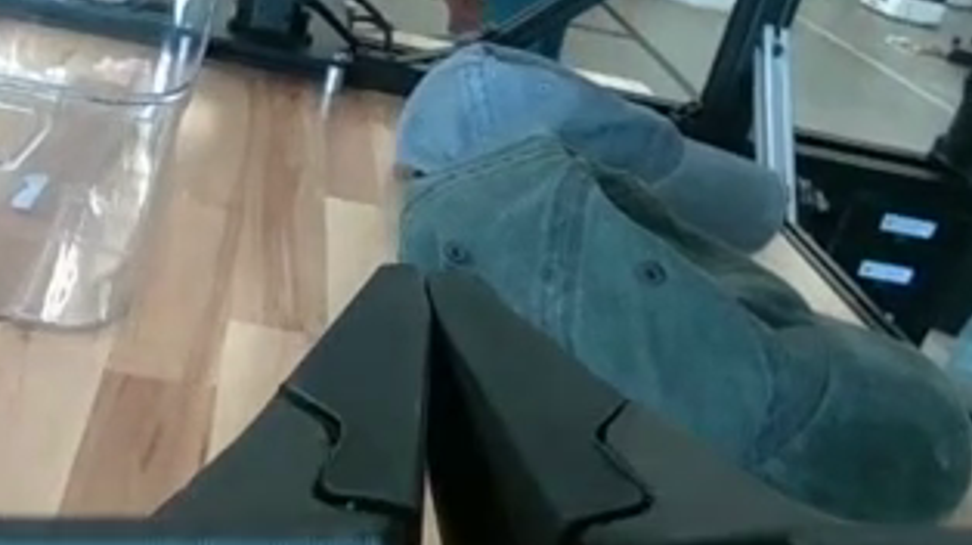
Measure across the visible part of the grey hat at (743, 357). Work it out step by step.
Actual size ≈ 26.6 cm
Opposite edges: (440, 174), (965, 492)
Apparent size = √((965 - 440)² + (492 - 174)²) = 614 px
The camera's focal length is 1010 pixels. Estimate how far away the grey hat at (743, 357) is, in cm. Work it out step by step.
Distance = focal length × actual size / apparent size = 1010 × 26.6 / 614 = 43.8 cm
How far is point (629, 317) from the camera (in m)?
0.37
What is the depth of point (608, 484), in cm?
6.2
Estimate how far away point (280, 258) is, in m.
0.45
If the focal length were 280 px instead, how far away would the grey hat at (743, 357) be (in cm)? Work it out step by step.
Distance = focal length × actual size / apparent size = 280 × 26.6 / 614 = 12.1 cm
